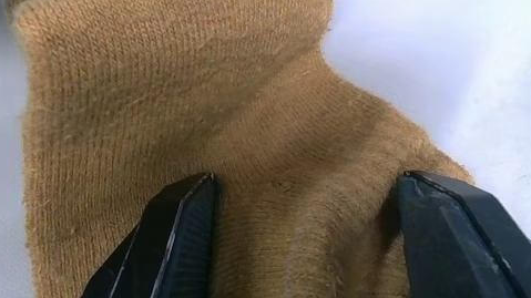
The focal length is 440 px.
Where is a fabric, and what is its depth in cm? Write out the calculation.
Position in the image: (177, 67)
Endpoints: (25, 178), (430, 142)
Span in the image = sqrt((430 - 25)^2 + (178 - 142)^2) = 407 px
Physical span: about 8.7 cm
Distance = focal length * physical span / span in the image = 440 * 8.7 / 407 = 9.4 cm
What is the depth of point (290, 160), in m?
0.103
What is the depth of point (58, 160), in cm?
8.1
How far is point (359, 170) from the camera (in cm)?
9.6
